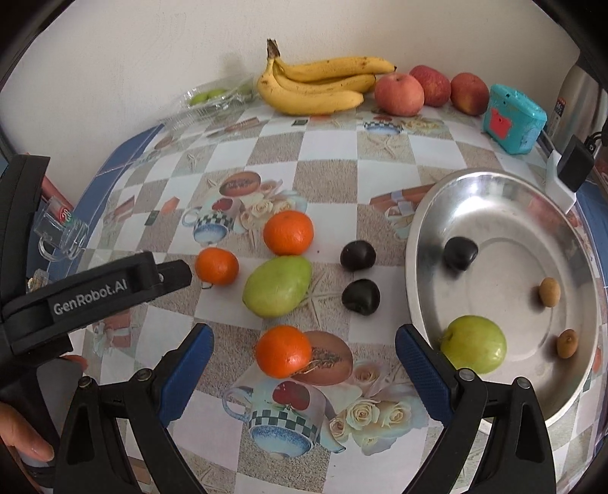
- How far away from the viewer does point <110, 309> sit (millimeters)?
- Close to 77 millimeters.
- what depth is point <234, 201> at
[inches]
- Close to 9.5 inches.
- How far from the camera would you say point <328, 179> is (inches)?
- 9.0 inches from the camera.
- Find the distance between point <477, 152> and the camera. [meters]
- The camera is 0.214 meters from point <477, 152>.
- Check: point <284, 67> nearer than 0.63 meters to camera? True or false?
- true
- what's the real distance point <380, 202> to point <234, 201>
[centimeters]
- approx 15.2 centimeters
